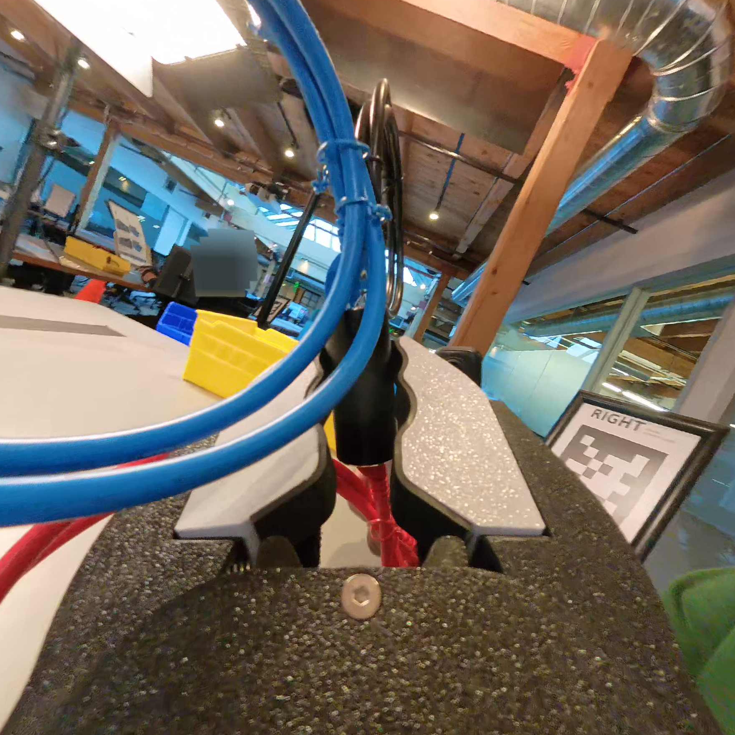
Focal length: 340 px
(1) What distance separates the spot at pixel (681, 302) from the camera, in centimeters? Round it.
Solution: Roughly 322cm from the viewpoint.
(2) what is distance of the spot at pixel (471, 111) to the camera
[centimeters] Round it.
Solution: It's roughly 199cm from the lens.
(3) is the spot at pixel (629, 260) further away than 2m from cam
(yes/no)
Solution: Yes.
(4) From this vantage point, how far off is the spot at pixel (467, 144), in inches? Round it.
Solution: Its depth is about 142in.
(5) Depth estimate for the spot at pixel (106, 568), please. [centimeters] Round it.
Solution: Maybe 6cm.
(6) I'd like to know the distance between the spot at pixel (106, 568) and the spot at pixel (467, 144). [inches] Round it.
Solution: Just about 175in.
